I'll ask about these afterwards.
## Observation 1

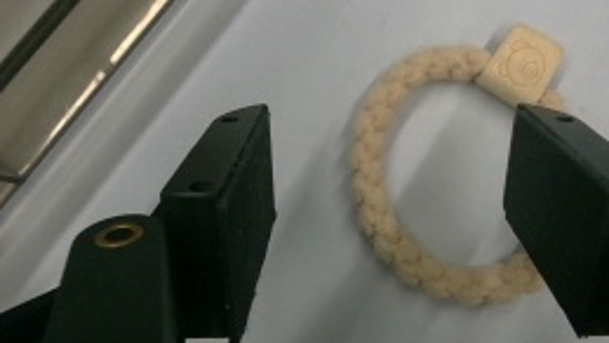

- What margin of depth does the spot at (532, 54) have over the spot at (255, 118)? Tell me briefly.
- Depth difference is 0.024 m.
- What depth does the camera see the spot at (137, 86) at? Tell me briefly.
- Its depth is about 0.129 m.
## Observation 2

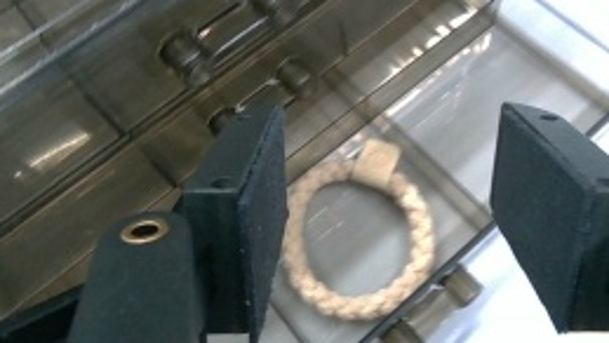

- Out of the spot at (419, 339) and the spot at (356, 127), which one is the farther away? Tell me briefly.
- The spot at (356, 127), it's more distant.
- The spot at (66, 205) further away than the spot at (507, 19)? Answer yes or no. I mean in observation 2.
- no
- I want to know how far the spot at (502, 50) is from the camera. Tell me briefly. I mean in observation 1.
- Roughly 0.115 m from the viewpoint.
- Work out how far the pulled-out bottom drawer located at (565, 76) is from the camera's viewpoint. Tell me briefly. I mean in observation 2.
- 0.199 m or so.
